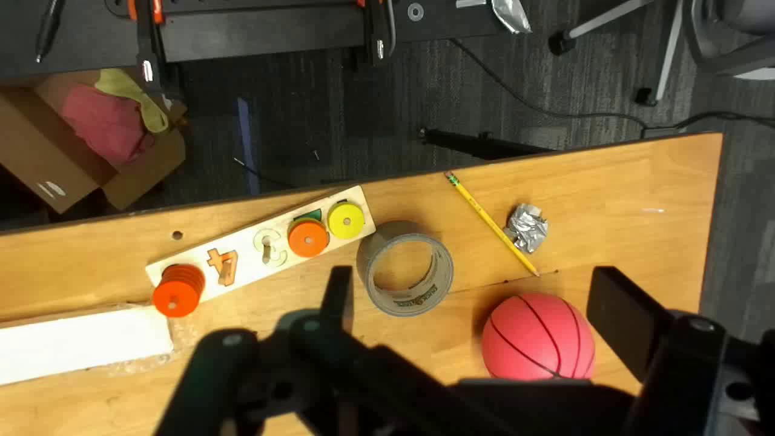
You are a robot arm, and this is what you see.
Estimate the camera's range to the grey tape roll. Reply in plain English.
About 467 millimetres.
What depth does the camera see the basketball at? Reply in plain English.
Roughly 443 millimetres.
Give me the width of the orange disc @ (181, 285), please. Reply in plain English.
It's about 36 millimetres across.
I need to know which is nearer the camera, the orange disc @ (181, 285) or the pencil. Reply in plain English.
The orange disc is nearer the lens.
Depth reading at the peg board @ (232, 244)? Reply in plain English.
Maybe 424 millimetres.
